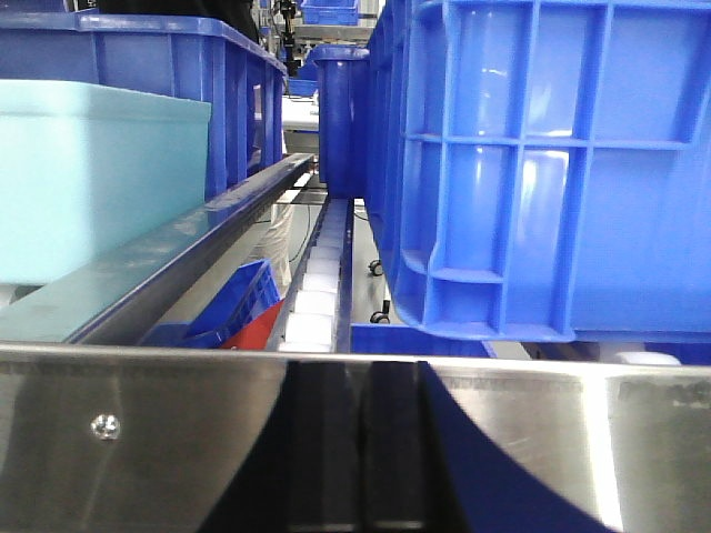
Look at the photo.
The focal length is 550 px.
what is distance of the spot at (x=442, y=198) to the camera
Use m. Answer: 0.235 m
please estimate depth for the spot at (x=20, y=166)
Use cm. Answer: 26.3 cm
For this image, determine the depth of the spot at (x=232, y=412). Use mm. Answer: 179 mm
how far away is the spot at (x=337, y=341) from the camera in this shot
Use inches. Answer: 11.1 in
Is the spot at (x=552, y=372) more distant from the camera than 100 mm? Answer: Yes
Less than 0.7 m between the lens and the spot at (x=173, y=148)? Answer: Yes
